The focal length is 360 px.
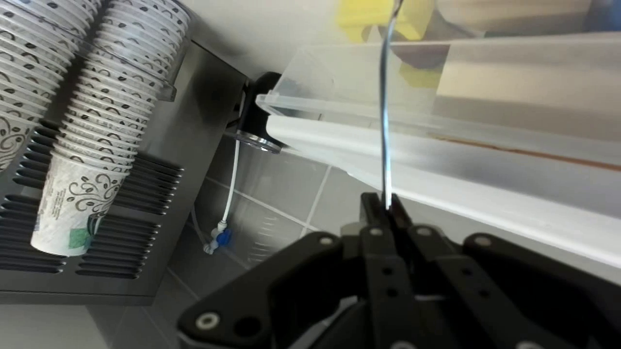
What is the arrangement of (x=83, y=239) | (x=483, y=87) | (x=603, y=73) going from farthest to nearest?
(x=83, y=239) > (x=483, y=87) > (x=603, y=73)

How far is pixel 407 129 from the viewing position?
185 mm

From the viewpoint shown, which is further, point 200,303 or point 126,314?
point 126,314

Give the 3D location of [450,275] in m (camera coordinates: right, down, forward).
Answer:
(0.037, 0.027, 0.096)

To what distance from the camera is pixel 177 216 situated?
2.064 feet

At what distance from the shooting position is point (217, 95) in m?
0.64

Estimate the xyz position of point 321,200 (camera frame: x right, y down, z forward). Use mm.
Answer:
(13, 37, 541)

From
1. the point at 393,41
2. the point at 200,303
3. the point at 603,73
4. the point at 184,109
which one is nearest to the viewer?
the point at 200,303

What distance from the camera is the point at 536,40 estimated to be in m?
0.19

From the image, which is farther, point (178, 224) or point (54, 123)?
point (178, 224)

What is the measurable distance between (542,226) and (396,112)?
0.555 feet

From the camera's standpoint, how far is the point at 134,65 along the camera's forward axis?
1.363 ft

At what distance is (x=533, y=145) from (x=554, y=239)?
195 mm

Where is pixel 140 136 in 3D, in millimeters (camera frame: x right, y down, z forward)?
(-223, -51, 462)

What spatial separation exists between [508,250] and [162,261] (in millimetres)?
622

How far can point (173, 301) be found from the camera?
702 mm

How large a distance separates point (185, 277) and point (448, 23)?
64.2 centimetres

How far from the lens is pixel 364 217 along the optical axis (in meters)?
0.15

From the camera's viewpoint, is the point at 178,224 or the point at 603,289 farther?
the point at 178,224

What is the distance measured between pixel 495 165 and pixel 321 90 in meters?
0.13

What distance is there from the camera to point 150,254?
1.993 feet

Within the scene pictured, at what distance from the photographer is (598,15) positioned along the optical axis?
0.18m

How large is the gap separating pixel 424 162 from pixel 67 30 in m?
0.39
